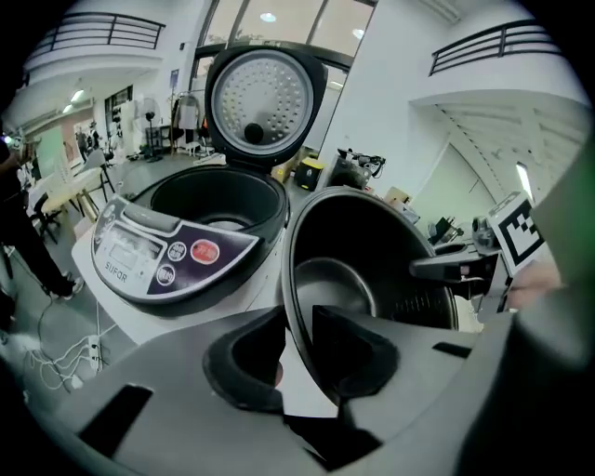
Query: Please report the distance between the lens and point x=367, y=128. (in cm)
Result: That's 203.0 centimeters.
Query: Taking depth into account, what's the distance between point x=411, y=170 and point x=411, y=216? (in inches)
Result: Approximately 38.0 inches.
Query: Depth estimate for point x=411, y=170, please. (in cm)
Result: The camera is 228.6 centimeters from point x=411, y=170.
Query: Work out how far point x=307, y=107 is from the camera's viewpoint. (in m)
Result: Around 0.226 meters.
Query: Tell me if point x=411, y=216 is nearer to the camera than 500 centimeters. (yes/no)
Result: Yes
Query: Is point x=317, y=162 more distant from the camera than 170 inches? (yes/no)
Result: No
